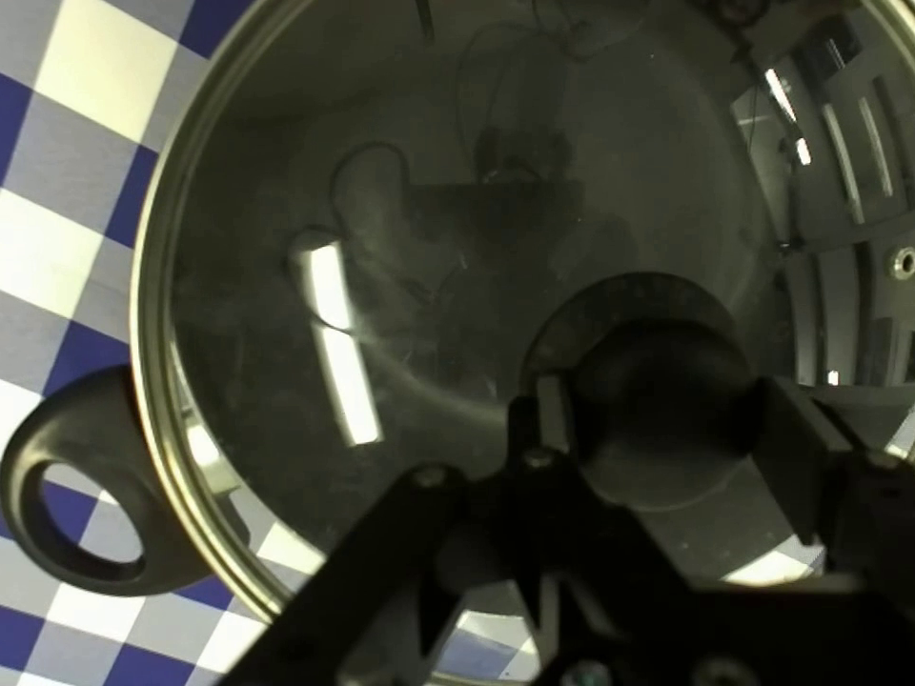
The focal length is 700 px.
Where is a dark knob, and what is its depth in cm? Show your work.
Location: (660, 426)
Edge pixels: (661, 318), (661, 510)
Apparent span = 510 - 318 = 192 px
Real span ~ 4.5 cm
Depth = focal length * real span / apparent span = 700 * 4.5 / 192 = 16.4 cm
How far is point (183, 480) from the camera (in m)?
0.184
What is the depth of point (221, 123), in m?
0.165
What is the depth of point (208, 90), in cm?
16.0
